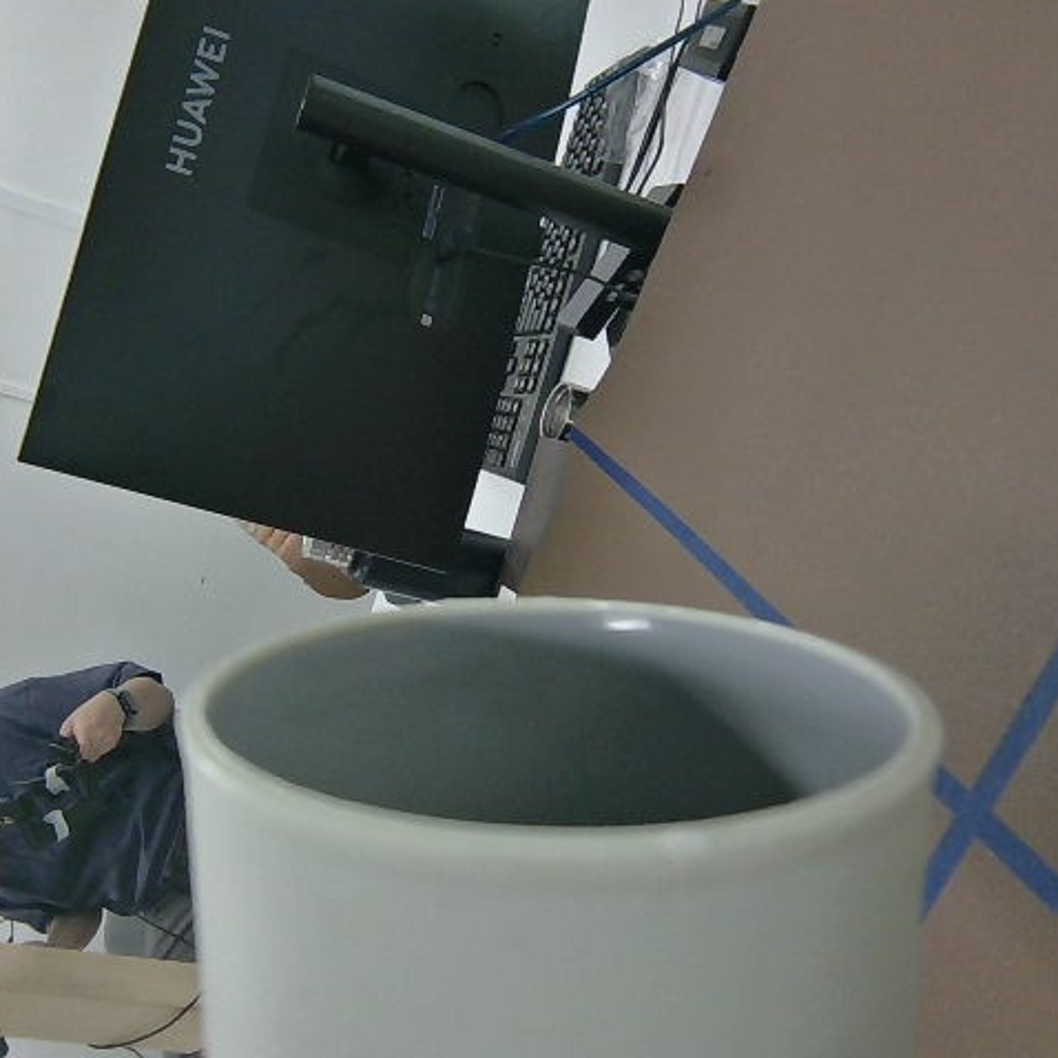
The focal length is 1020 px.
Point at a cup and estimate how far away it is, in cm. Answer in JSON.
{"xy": [445, 915], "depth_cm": 8.7}
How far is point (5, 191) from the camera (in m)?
2.302
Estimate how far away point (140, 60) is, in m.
0.684
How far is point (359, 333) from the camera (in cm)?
74.2
